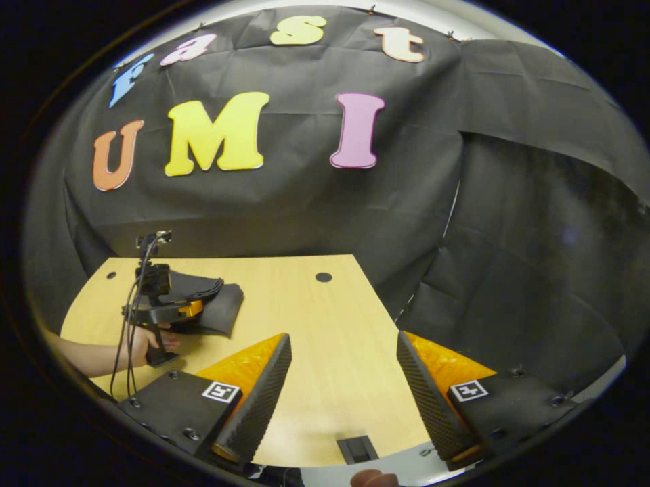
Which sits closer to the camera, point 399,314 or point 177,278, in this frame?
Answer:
point 177,278
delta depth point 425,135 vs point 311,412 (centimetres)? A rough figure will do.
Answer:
about 37 cm
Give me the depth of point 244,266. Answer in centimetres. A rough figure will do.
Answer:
about 73 cm
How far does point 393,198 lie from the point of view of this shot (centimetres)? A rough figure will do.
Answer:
about 77 cm
